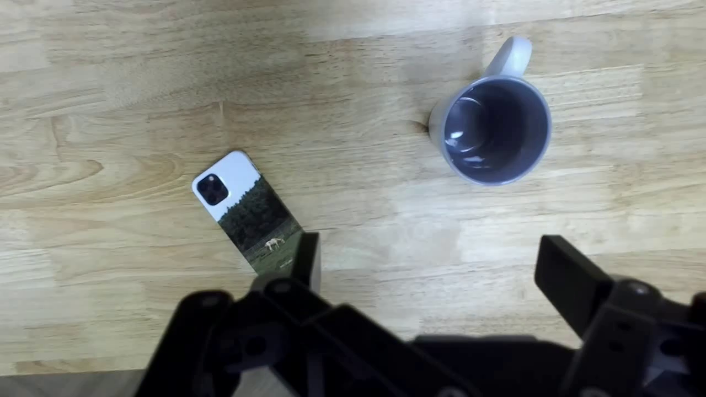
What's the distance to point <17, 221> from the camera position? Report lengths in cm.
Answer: It's about 48.6 centimetres away.
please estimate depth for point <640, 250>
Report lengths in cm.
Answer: Close to 46.0 centimetres.
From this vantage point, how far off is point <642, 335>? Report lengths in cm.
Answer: Roughly 8.9 centimetres from the viewpoint.
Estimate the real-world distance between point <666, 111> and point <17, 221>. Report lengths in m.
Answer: About 0.741 metres.
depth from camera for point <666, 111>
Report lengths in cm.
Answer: Looks like 42.2 centimetres.
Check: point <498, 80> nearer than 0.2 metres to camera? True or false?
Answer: false
